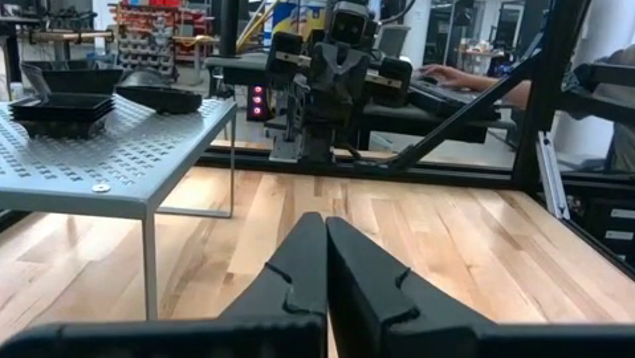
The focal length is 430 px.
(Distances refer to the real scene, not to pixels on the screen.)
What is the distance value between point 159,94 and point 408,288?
1.445 feet

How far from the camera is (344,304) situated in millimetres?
84

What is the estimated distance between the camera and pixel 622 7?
3362 millimetres

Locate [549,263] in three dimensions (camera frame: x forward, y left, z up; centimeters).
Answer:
(57.2, -29.6, -10.7)

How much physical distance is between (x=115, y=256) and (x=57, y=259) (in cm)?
6.1

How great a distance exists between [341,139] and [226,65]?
1.640 ft

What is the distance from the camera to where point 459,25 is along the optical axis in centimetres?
391.5

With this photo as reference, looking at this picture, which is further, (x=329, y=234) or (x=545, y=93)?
(x=545, y=93)

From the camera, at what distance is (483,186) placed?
82.1cm

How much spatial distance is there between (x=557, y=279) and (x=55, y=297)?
558 millimetres

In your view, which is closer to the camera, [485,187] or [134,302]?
[134,302]

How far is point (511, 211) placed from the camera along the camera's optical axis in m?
0.718

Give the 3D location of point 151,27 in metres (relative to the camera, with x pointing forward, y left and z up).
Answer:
(3.418, 1.377, 1.261)

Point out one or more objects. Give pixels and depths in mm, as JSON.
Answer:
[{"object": "teardrops", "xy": [161, 94], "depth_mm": 454}, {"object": "squares", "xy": [61, 113], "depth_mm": 338}]

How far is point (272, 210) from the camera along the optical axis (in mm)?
631

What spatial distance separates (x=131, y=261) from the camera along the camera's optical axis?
1.522 feet

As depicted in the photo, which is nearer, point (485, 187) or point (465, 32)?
point (485, 187)

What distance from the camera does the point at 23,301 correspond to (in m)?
0.389
